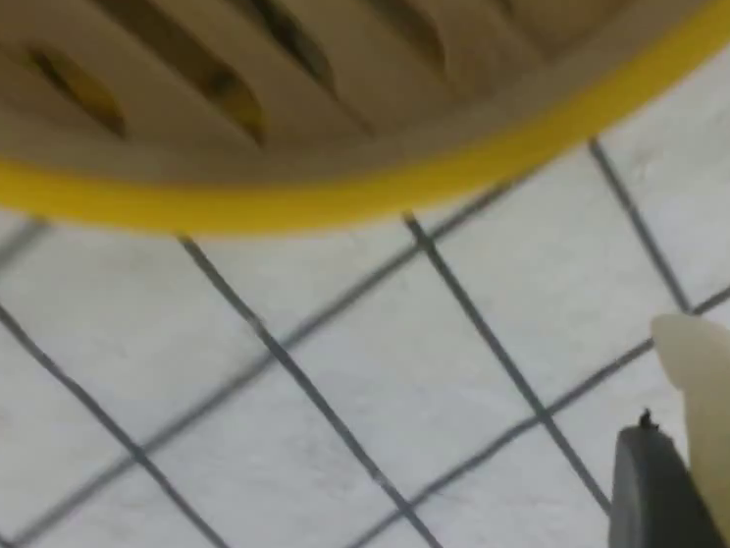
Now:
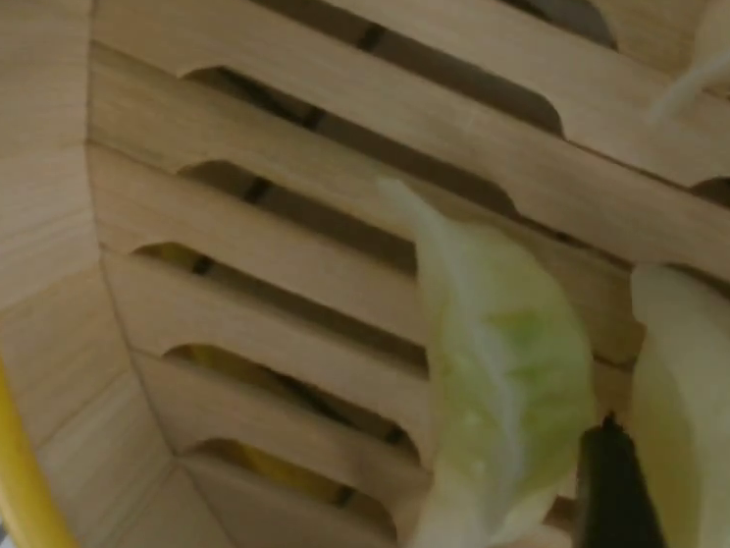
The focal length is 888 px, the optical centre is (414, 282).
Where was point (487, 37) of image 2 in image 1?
out of view
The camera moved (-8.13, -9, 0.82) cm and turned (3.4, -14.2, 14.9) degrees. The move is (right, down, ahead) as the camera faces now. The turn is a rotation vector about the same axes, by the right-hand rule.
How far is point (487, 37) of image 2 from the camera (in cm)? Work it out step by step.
Same point in image 1: out of view, so can't triangulate
Estimated depth: about 12.7 cm
